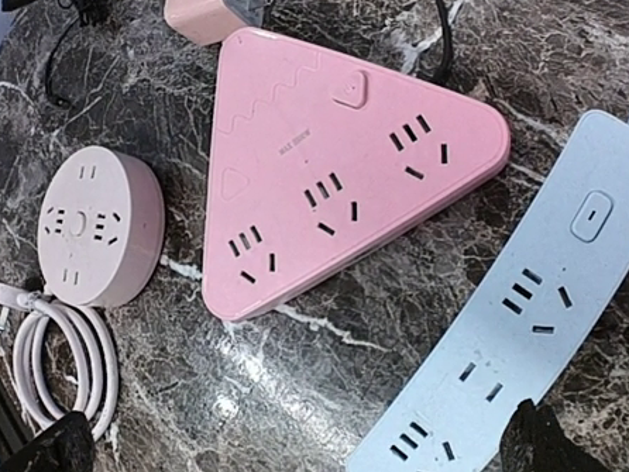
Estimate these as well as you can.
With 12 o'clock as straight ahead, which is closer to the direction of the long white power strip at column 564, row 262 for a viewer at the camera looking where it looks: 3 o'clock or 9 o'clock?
3 o'clock.
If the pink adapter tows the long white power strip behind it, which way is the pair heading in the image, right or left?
Left.
